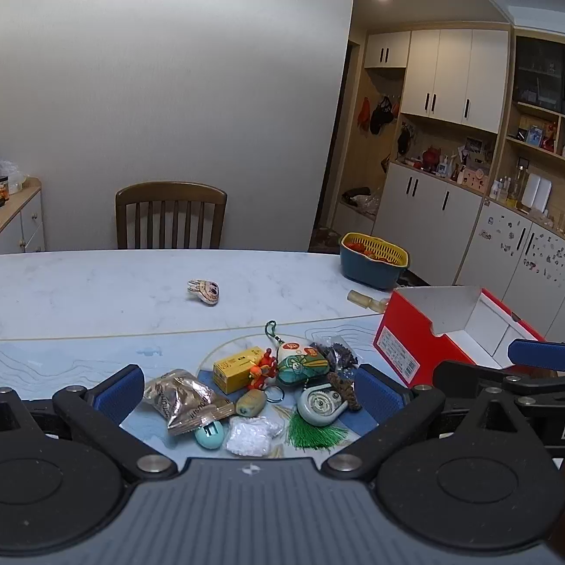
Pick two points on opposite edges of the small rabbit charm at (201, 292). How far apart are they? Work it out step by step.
True span ≈ 5.5 cm
Edge pixels: (188, 291), (219, 294)
Apparent span = √((219 − 188)² + (294 − 291)²) = 31 px
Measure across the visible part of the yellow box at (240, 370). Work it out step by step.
True span ≈ 4.3 cm
Edge pixels: (234, 354), (246, 385)
Apparent span = √((246 − 234)² + (385 − 354)²) = 33 px
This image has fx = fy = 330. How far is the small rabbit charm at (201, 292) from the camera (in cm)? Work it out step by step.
Distance = focal length × true span ÷ apparent span = 330 × 5.5 ÷ 31 = 58.5 cm
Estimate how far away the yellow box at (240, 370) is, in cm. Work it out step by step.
Distance = focal length × true span ÷ apparent span = 330 × 4.3 ÷ 33 = 43.0 cm
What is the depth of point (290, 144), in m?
1.396
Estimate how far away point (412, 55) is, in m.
2.013
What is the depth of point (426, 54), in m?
1.880
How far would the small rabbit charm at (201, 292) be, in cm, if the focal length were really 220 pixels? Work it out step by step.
Distance = focal length × true span ÷ apparent span = 220 × 5.5 ÷ 31 = 39.0 cm
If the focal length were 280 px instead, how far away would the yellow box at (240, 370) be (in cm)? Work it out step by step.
Distance = focal length × true span ÷ apparent span = 280 × 4.3 ÷ 33 = 36.5 cm
